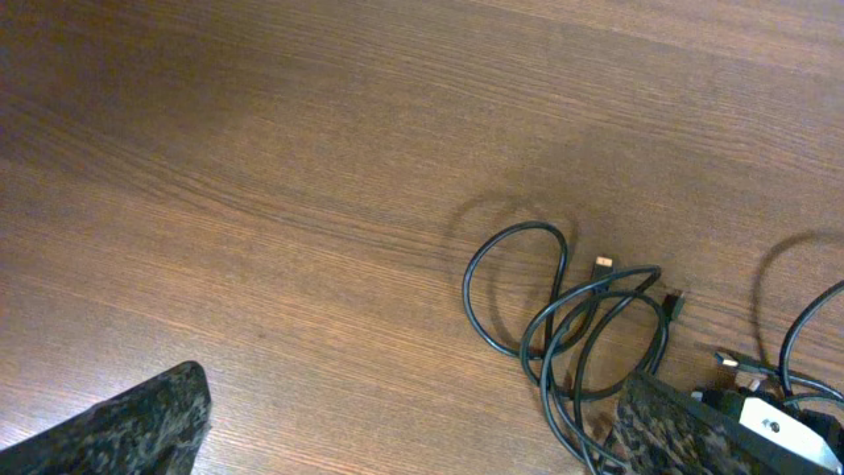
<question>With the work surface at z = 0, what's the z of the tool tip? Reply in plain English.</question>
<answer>The drop is 10.5 inches.</answer>
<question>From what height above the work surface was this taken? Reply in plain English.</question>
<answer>The camera is at 14.5 inches.</answer>
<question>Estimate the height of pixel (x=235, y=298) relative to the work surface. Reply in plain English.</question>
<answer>Its height is 0.0 inches.</answer>
